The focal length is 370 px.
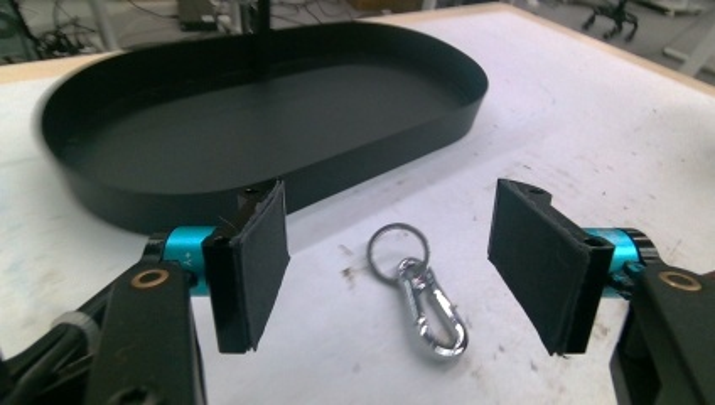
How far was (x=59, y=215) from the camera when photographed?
0.176 m

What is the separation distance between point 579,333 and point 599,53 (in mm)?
516

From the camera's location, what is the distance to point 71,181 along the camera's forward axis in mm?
165

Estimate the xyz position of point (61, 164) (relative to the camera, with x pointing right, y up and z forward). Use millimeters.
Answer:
(-132, 17, 162)

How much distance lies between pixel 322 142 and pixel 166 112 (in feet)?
0.351

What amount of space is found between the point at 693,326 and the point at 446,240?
0.142 metres

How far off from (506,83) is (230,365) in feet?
1.122

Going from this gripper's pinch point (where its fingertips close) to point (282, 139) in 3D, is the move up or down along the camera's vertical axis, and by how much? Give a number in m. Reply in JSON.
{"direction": "up", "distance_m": 0.049}

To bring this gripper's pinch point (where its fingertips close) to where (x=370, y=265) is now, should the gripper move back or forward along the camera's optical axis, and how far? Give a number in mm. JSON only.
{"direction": "forward", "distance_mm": 65}

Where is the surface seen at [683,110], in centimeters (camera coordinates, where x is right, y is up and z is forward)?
(33.0, 9.3, 36.8)

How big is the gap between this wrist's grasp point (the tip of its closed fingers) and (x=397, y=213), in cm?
9.4

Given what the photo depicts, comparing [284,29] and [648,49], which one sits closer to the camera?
[284,29]

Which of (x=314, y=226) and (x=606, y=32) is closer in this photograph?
(x=314, y=226)

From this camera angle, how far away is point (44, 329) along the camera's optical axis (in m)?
0.138

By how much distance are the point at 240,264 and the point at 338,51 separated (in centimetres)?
29.6

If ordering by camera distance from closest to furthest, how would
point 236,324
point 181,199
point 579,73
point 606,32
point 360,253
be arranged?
1. point 236,324
2. point 181,199
3. point 360,253
4. point 579,73
5. point 606,32

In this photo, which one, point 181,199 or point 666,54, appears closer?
point 181,199

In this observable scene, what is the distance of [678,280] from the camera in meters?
0.065

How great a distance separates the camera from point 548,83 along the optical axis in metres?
0.370

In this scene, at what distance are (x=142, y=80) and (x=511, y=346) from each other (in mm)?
270

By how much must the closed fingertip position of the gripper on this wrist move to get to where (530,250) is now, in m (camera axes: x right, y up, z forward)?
(0.033, -0.004, -0.024)

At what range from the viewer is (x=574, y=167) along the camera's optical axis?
0.872 ft

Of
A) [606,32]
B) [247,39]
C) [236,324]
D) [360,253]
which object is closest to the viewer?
[236,324]

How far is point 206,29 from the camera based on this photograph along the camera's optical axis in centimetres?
185.5

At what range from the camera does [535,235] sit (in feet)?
0.285

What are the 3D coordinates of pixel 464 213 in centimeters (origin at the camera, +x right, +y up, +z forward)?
(6.3, -0.6, 21.5)

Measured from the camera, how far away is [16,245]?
161 millimetres
